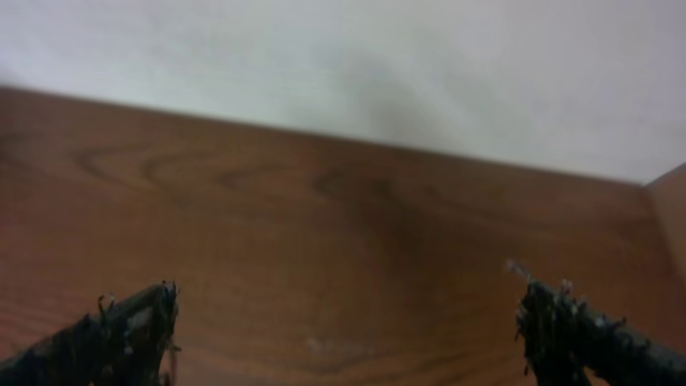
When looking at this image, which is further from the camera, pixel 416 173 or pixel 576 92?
pixel 416 173

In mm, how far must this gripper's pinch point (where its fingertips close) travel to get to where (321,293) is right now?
355

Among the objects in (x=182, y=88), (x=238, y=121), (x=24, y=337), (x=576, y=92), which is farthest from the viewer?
(x=238, y=121)

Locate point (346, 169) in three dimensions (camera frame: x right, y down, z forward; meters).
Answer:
(0.011, -0.032, 0.530)

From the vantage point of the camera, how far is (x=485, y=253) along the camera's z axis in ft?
1.61

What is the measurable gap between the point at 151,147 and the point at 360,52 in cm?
33.0

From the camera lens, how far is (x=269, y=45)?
42.0 centimetres

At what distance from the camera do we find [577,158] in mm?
548

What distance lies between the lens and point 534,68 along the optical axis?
413mm

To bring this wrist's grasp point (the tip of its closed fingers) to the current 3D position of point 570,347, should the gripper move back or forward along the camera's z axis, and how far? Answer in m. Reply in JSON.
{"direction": "back", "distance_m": 0.024}

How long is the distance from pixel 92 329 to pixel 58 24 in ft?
1.67

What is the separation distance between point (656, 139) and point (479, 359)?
40.6 cm

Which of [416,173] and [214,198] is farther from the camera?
[416,173]

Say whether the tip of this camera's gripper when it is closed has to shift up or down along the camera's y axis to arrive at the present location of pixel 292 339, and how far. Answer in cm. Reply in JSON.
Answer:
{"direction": "down", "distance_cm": 13.8}

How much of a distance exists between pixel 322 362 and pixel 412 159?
0.32 m

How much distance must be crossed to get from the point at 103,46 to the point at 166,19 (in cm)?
11.0

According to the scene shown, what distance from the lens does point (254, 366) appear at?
1.272 feet

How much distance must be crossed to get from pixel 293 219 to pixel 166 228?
16.4 centimetres

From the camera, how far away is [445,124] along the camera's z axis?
511mm

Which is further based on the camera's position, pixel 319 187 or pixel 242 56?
pixel 319 187

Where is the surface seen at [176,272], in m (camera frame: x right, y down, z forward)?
(-0.201, 0.100, 0.426)

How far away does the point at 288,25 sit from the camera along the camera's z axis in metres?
0.40

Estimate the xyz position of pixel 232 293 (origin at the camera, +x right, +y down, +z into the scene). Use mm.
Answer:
(-131, 124, 423)

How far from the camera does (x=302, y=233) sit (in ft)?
1.55

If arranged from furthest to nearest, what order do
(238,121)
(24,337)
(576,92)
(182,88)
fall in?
1. (238,121)
2. (182,88)
3. (576,92)
4. (24,337)

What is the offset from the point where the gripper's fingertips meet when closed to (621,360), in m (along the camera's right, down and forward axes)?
(0.050, -0.005, -0.034)

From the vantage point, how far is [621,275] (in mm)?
500
